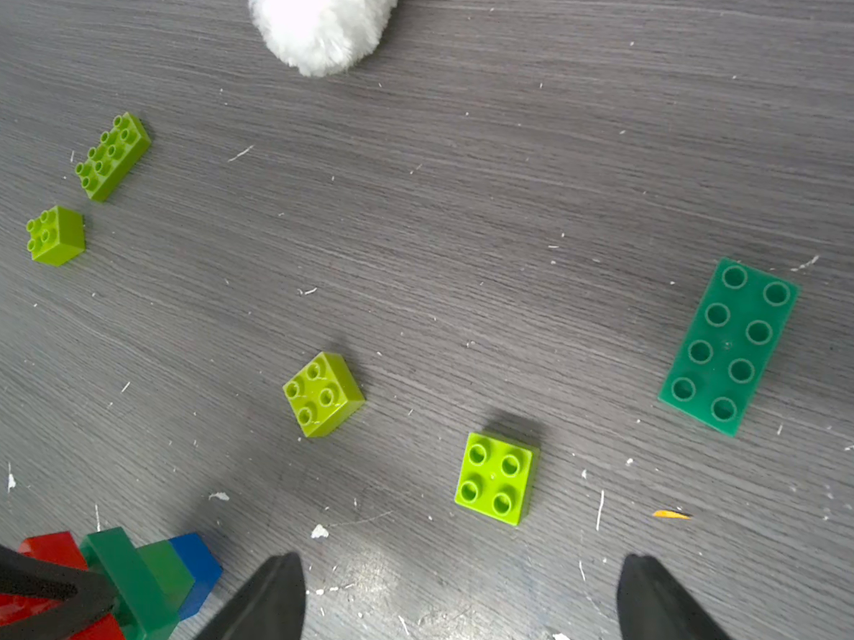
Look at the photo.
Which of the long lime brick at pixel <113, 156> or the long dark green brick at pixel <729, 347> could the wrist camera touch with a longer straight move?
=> the long lime brick
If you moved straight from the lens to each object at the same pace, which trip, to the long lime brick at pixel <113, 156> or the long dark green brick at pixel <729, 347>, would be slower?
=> the long lime brick
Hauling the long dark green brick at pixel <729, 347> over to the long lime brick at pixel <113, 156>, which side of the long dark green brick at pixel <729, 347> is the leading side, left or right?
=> left
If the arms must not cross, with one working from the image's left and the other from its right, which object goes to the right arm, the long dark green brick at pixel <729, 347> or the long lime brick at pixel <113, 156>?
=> the long dark green brick
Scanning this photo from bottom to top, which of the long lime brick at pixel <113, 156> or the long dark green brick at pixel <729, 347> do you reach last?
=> the long lime brick
